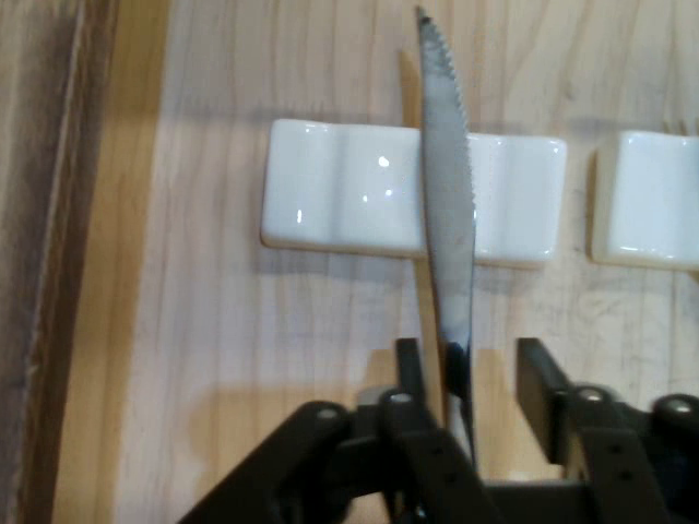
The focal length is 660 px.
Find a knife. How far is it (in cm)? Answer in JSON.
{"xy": [448, 180], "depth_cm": 23.0}
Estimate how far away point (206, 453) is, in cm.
24.1
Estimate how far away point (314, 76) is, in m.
0.259
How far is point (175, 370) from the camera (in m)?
0.245
